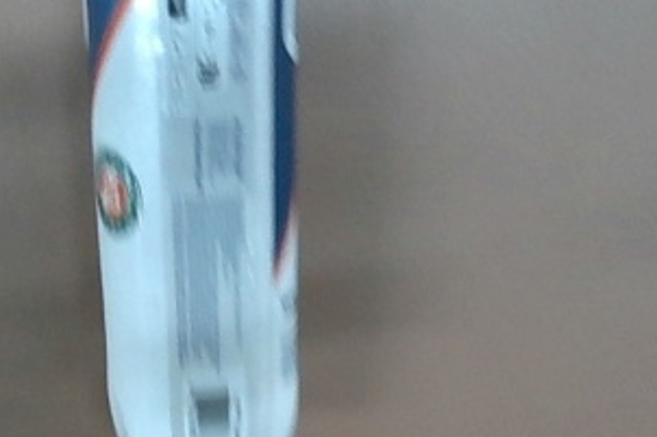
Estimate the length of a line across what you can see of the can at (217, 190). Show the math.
Actual size ≈ 6.7 cm
Edges: (93, 191), (293, 190)
Apparent size = √((293 − 93)² + (191 − 190)²) = 200 px
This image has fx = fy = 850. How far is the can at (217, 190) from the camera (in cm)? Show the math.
Depth = focal length × actual size ÷ apparent size = 850 × 6.7 ÷ 200 = 28.5 cm
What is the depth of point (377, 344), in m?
0.365
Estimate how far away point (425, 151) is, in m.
0.339
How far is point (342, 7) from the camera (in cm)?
32.1
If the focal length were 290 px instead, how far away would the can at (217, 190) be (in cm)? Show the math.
Depth = focal length × actual size ÷ apparent size = 290 × 6.7 ÷ 200 = 9.7 cm
